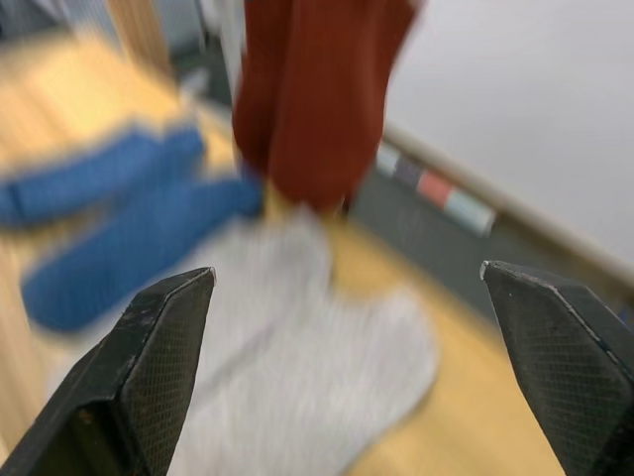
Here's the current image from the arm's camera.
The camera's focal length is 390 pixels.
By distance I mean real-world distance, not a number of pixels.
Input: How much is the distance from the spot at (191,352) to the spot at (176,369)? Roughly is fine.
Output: 1cm
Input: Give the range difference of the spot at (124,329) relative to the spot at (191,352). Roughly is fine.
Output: -2cm
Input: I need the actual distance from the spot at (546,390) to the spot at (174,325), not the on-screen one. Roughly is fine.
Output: 7cm
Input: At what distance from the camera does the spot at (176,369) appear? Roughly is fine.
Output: 8cm
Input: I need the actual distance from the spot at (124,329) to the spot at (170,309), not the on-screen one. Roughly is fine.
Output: 1cm
